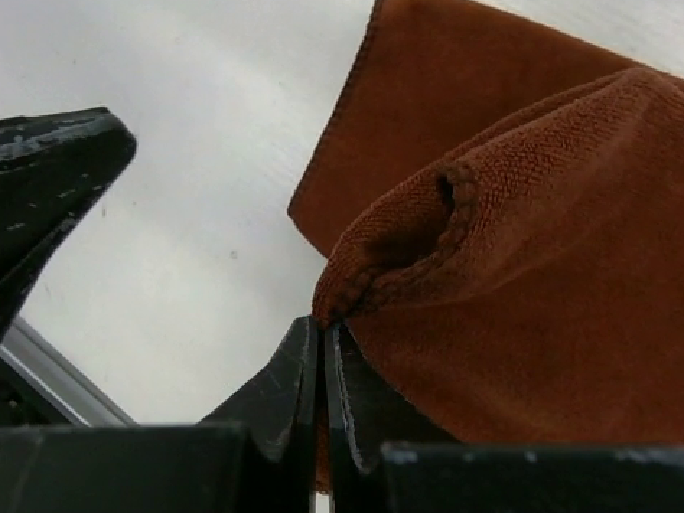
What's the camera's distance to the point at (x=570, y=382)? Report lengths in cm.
The camera is 23.0 cm from the point at (x=570, y=382).

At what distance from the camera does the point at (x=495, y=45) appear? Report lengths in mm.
242 mm from the camera.

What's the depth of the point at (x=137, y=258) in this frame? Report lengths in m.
Around 0.346 m.

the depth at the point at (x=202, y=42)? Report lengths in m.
About 0.300 m from the camera.

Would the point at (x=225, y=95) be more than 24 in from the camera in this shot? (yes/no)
no

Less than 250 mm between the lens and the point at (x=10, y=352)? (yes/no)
no

